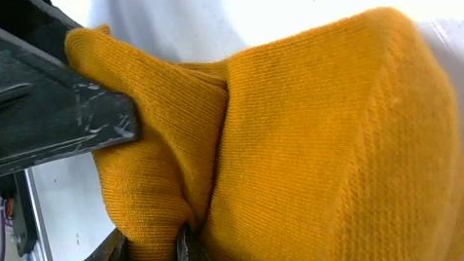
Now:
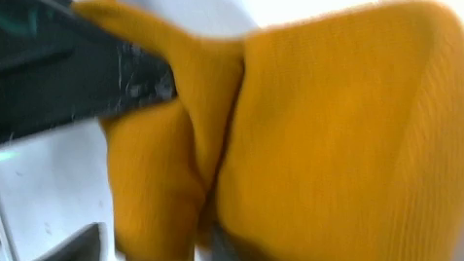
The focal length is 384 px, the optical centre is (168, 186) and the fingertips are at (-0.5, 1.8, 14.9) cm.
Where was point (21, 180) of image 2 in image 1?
[57, 187]
